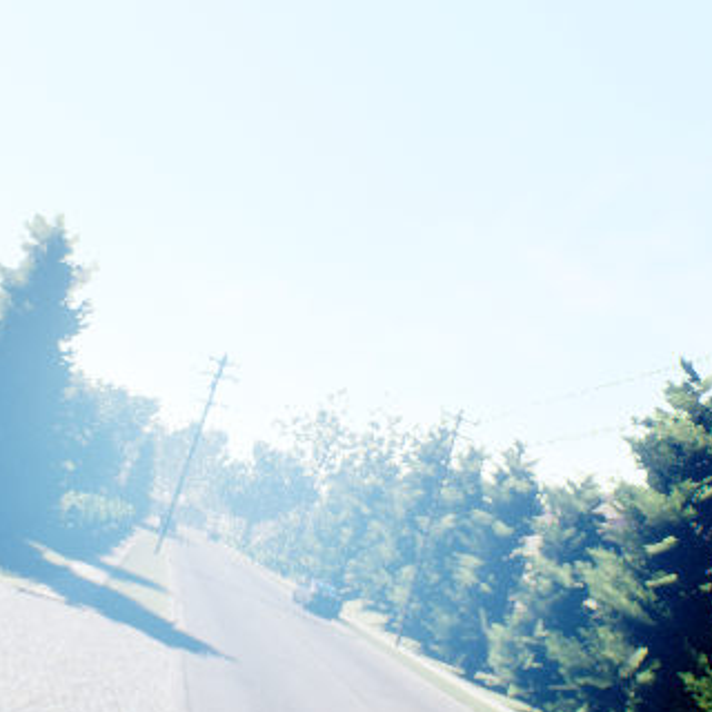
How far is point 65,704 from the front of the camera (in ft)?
25.6

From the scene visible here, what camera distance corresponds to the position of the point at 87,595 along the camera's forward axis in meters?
15.8

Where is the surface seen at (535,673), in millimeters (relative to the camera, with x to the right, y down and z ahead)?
(6111, 11447, 26964)

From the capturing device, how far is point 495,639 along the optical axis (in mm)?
28562

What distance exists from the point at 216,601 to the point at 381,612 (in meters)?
22.4

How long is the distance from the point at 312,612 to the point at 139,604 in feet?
72.0

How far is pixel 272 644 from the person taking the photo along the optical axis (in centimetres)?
2004

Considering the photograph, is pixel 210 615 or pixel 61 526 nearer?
pixel 210 615

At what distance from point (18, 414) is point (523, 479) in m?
22.4

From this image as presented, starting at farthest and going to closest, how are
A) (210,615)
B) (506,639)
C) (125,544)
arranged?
(125,544) → (506,639) → (210,615)

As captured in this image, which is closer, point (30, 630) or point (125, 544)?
point (30, 630)

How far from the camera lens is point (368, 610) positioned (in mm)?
47033

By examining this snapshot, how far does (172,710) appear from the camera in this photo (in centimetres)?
941

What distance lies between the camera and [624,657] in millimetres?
21643

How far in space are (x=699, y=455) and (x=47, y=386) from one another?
1979cm

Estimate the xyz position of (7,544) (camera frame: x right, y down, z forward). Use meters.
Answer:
(-9.79, 5.32, 18.42)

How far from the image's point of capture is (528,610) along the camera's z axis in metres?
28.3

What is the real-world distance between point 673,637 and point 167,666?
1615cm

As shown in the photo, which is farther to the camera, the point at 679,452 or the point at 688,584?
the point at 679,452

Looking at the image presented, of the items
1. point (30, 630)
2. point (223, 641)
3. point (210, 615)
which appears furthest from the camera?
point (210, 615)

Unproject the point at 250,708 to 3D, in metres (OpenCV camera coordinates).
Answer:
(-1.78, 5.77, 11.35)

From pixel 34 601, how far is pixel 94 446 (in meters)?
12.4

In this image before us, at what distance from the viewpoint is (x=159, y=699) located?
965cm
